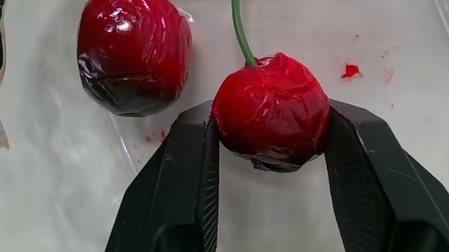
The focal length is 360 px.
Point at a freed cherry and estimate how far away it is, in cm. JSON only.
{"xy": [133, 35], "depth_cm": 8.3}
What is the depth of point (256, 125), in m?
0.08
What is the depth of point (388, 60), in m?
0.10
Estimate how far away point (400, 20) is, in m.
0.10
